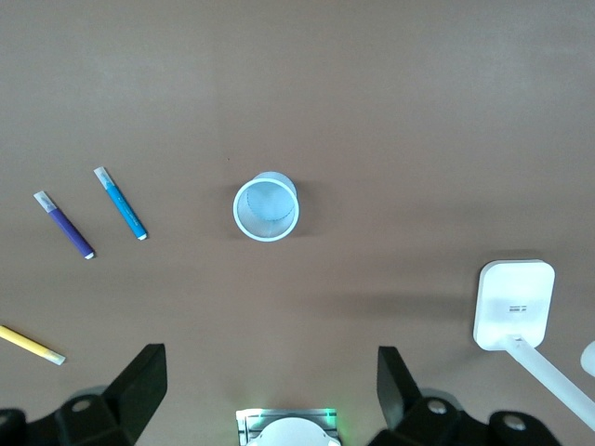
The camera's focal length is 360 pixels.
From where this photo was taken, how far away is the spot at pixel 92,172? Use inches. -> Its depth is about 22.9in.
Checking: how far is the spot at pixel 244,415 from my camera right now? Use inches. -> Roughly 27.8in.
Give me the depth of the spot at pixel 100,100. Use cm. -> Somewhere near 55.0cm.
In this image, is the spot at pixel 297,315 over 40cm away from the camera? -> Yes
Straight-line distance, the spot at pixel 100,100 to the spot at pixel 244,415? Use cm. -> The distance is about 62.3cm.
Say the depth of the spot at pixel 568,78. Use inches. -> 20.9in from the camera.
